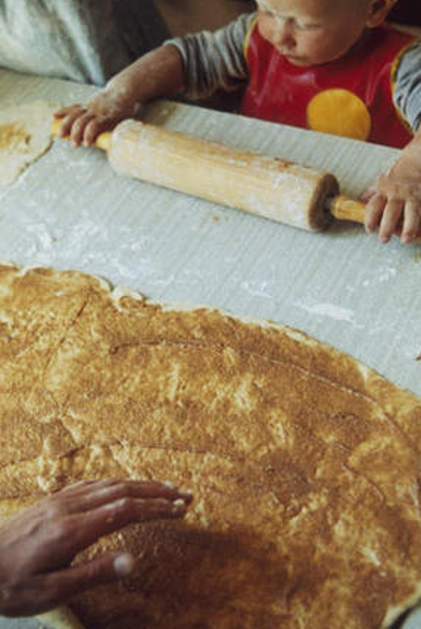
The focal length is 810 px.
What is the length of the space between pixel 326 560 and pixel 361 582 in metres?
0.03

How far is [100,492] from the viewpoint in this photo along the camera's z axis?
2.25ft

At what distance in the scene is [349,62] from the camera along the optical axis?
1110mm

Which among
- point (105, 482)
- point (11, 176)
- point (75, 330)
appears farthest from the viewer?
point (11, 176)

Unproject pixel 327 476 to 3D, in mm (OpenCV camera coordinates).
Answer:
(104, 145, 739)

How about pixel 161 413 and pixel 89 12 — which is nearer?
pixel 161 413

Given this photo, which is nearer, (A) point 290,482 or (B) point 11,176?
(A) point 290,482

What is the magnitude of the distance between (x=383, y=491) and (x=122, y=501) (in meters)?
0.23

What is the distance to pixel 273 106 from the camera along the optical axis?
3.92 ft

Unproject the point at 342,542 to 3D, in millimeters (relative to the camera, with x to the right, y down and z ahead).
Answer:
(110, 191, 697)

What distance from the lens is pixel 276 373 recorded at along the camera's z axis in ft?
2.69

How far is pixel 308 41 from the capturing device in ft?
3.40

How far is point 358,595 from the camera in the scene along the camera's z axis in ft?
2.19

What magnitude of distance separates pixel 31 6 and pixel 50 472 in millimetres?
807

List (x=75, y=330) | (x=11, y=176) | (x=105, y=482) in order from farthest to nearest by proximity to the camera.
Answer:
(x=11, y=176) > (x=75, y=330) > (x=105, y=482)

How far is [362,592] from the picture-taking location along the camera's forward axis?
0.67 metres

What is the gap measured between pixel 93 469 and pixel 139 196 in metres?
0.39

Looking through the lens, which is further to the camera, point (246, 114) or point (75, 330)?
point (246, 114)

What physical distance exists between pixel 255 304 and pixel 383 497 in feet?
0.86

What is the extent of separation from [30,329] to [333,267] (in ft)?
1.14

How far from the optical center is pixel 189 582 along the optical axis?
0.69m

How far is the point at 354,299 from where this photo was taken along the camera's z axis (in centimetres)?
88

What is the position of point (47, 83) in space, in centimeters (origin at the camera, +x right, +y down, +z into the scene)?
(-25, -35, 121)
